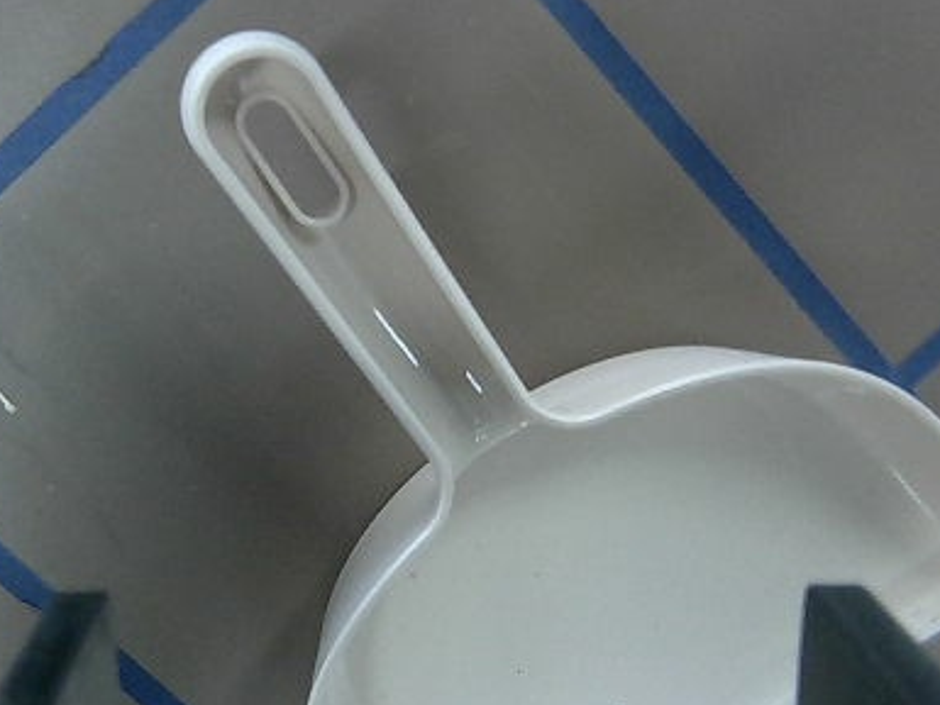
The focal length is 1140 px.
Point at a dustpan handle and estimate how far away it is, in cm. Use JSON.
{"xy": [264, 115], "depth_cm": 32.8}
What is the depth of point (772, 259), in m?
0.350
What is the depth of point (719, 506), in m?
0.361
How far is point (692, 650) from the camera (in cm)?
37.0
